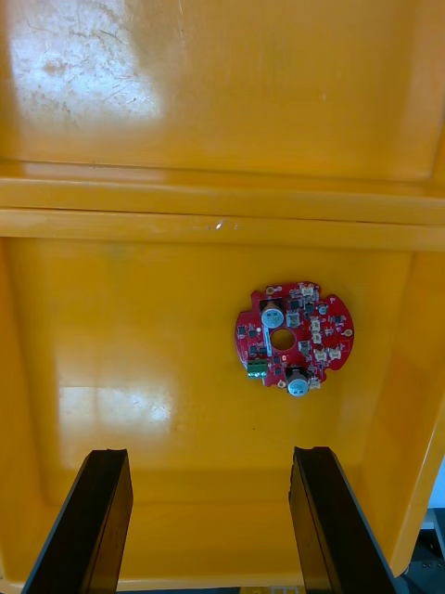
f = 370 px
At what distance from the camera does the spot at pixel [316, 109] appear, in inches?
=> The depth is 9 in.
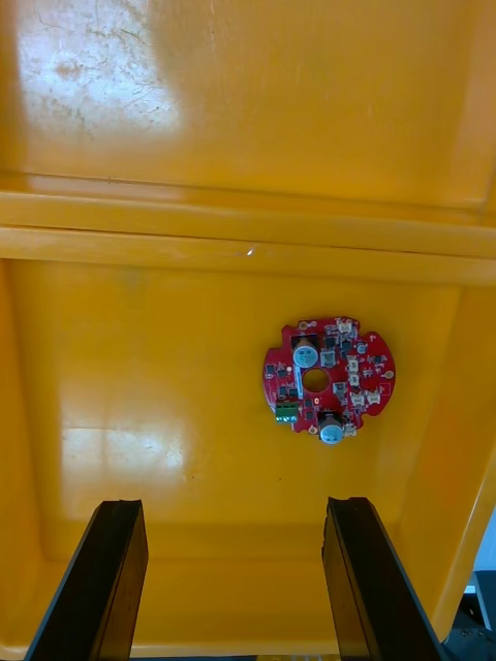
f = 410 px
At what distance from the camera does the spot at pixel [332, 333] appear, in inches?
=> The depth is 11 in.
